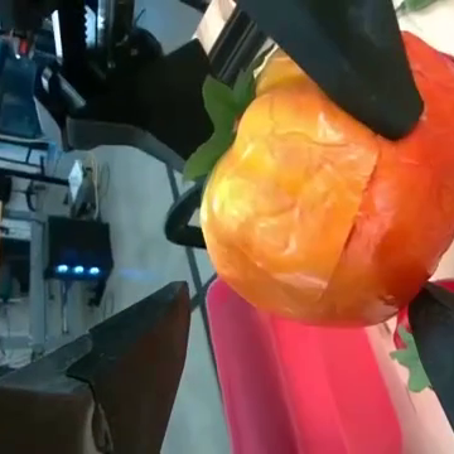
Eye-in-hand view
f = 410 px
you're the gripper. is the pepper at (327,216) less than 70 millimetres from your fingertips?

Yes.

